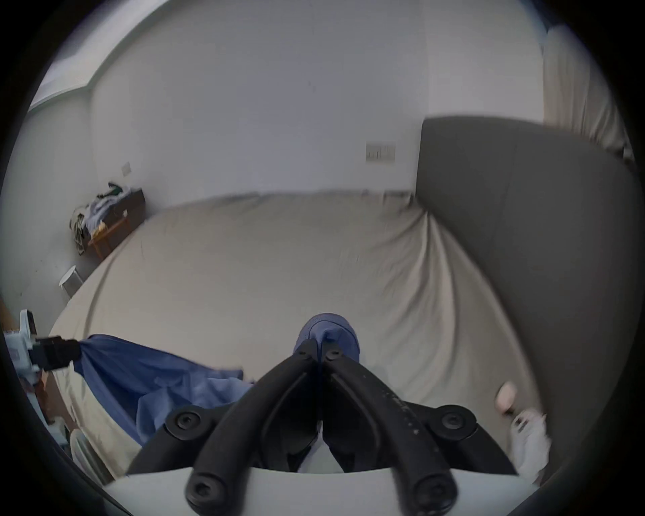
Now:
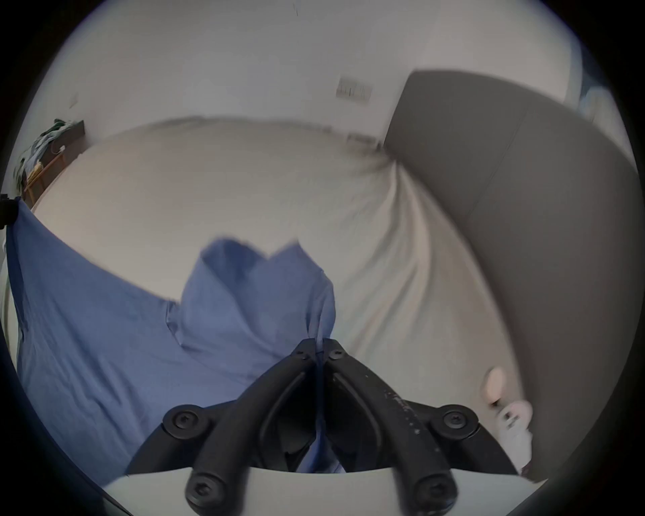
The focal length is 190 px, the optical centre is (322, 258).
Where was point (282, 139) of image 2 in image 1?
[332, 215]
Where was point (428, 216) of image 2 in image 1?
[454, 264]
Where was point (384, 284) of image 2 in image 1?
[415, 329]
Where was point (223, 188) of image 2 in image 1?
[302, 272]
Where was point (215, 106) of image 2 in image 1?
[267, 184]
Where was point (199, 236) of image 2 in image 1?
[295, 310]
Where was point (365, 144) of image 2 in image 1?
[400, 198]
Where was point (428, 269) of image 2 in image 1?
[450, 312]
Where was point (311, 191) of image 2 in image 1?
[362, 266]
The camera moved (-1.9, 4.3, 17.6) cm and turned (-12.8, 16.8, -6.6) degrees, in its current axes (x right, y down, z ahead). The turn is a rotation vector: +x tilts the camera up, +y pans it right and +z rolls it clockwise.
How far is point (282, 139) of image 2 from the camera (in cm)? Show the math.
Same point in image 1: (332, 215)
Lens distortion: too large to triangulate
Depth by eye ≈ 59.0 cm
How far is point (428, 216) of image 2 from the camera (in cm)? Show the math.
Same point in image 1: (454, 264)
Lens distortion: too large to triangulate
Depth by eye ≈ 45.6 cm
